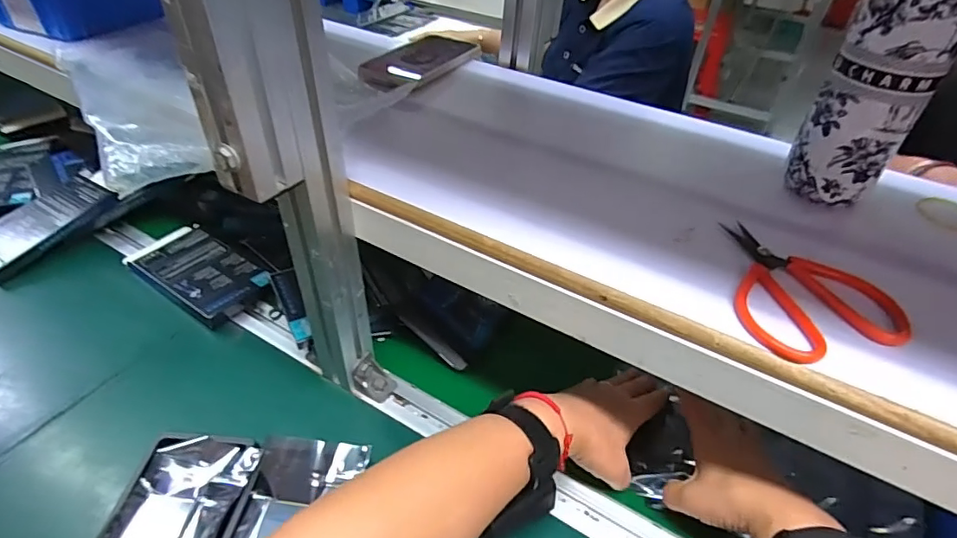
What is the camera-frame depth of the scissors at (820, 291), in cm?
34.1
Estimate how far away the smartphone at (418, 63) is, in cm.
59.2
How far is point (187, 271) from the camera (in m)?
0.626
